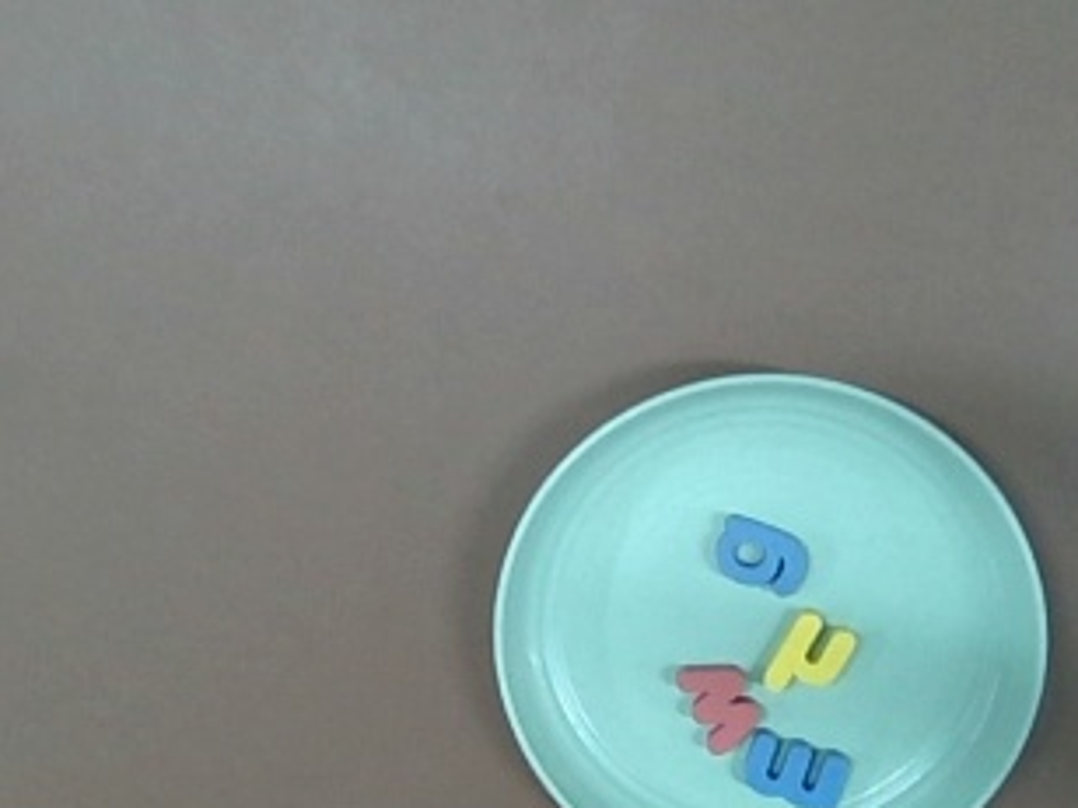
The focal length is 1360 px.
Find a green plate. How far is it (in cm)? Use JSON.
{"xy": [771, 638], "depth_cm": 51.7}
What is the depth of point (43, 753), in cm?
57.0
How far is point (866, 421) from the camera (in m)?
0.49
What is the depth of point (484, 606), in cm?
53.5
